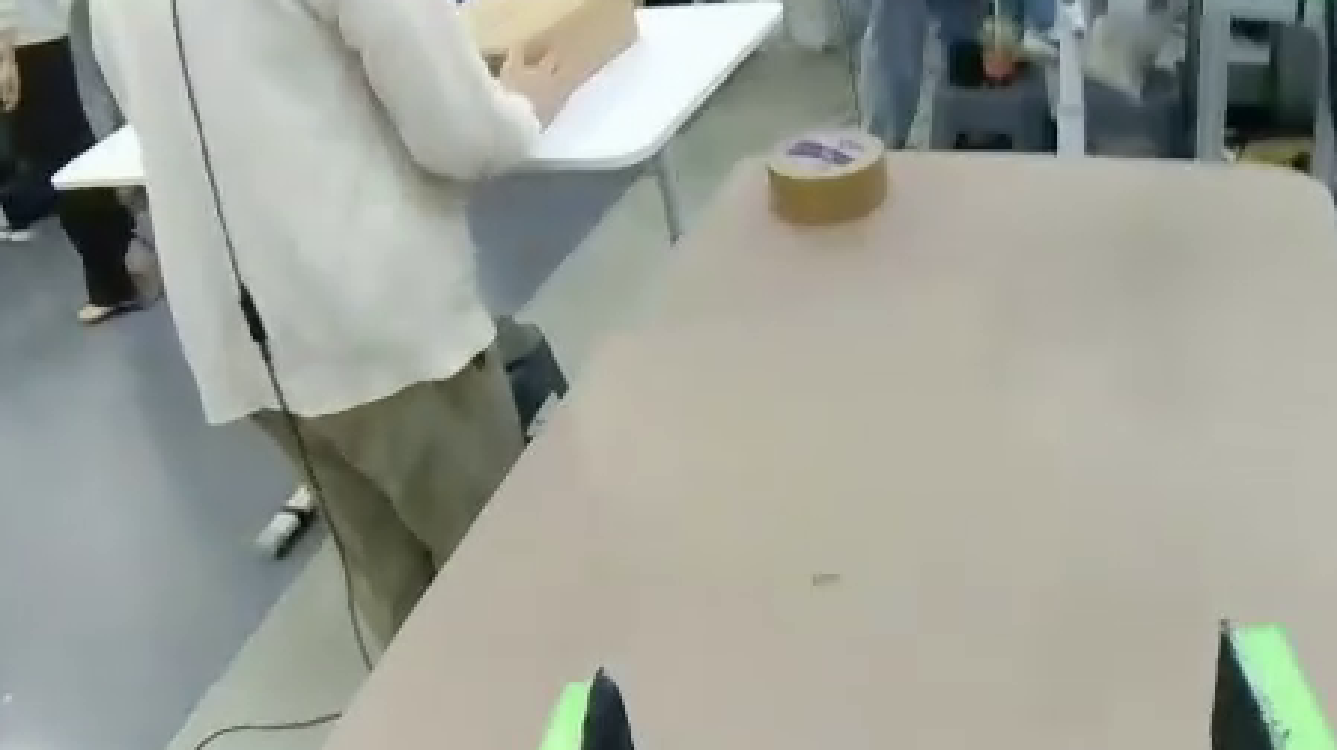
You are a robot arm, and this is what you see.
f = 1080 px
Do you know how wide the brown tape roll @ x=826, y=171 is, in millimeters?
Best guess: 105 mm.
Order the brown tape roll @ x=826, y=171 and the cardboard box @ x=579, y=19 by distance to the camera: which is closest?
The brown tape roll is nearer the lens.
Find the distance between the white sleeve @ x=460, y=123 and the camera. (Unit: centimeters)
Estimated at 89.1 cm.
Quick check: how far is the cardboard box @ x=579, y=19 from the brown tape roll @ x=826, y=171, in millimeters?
About 610 mm.
